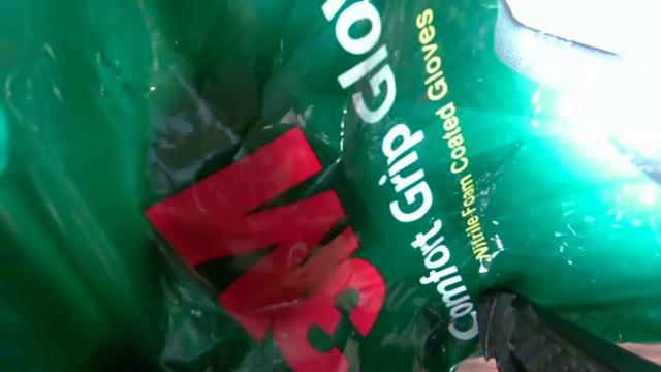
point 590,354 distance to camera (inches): 2.4
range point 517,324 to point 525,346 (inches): 0.2
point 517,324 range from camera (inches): 3.3
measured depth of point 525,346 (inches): 3.2
